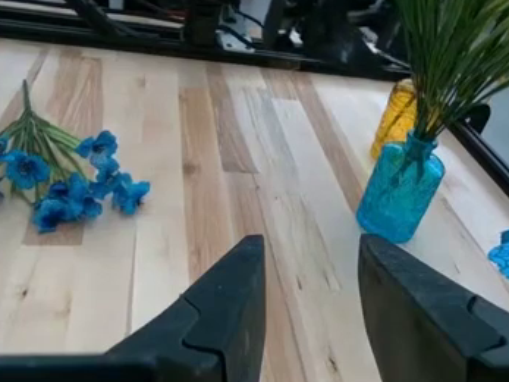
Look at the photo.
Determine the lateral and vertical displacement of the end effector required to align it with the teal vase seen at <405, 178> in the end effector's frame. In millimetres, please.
The gripper should go 118 mm to the right and 105 mm down.
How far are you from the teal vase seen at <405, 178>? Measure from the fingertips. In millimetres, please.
It measures 359 mm.
